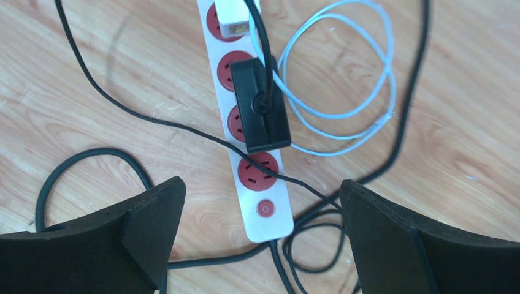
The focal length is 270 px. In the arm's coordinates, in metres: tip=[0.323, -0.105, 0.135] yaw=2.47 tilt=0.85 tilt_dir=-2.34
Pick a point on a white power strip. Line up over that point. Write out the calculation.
White power strip: pixel (264, 204)
Where the gripper would land: (254, 168)
Error right in the image ≈ 0.010 m
Error up in the image ≈ -0.034 m
Image right, in the arm's axes = (cos(yaw), sin(yaw)) = (cos(2.47), sin(2.47)) = (-0.783, 0.622)
Image up, in the arm's axes = (-sin(yaw), cos(yaw)) = (-0.622, -0.783)
Move = error right * image right + error up * image up = 0.010 * (-0.783, 0.622) + (-0.034) * (-0.622, -0.783) = (0.013, 0.033) m
Goal = tip + move = (0.323, -0.105) + (0.013, 0.033) = (0.336, -0.072) m
Distance to move = sqrt(0.013^2 + 0.033^2) = 0.035 m
Lined up before moving (within 0.02 m)? 0.035 >= 0.02, so no
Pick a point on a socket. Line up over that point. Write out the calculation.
Socket: pixel (257, 180)
Where the gripper would land: (254, 168)
Error right in the image ≈ 0.003 m
Error up in the image ≈ -0.012 m
Image right, in the arm's axes = (cos(yaw), sin(yaw)) = (cos(2.47), sin(2.47)) = (-0.783, 0.622)
Image up, in the arm's axes = (-sin(yaw), cos(yaw)) = (-0.622, -0.783)
Move = error right * image right + error up * image up = 0.003 * (-0.783, 0.622) + (-0.012) * (-0.622, -0.783) = (0.005, 0.011) m
Goal = tip + move = (0.323, -0.105) + (0.005, 0.011) = (0.328, -0.094) m
Distance to move = sqrt(0.005^2 + 0.011^2) = 0.012 m
Lined up before moving (within 0.02 m)? 0.012 < 0.02, so yes
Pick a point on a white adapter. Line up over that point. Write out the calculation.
White adapter: pixel (235, 13)
Where the gripper would land: (254, 168)
Error right in the image ≈ -0.018 m
Error up in the image ≈ 0.117 m
Image right, in the arm's axes = (cos(yaw), sin(yaw)) = (cos(2.47), sin(2.47)) = (-0.783, 0.622)
Image up, in the arm's axes = (-sin(yaw), cos(yaw)) = (-0.622, -0.783)
Move = error right * image right + error up * image up = -0.018 * (-0.783, 0.622) + 0.117 * (-0.622, -0.783) = (-0.059, -0.103) m
Goal = tip + move = (0.323, -0.105) + (-0.059, -0.103) = (0.264, -0.208) m
Distance to move = sqrt((-0.059)^2 + (-0.103)^2) = 0.119 m
Lined up before moving (within 0.02 m)? 0.119 >= 0.02, so no
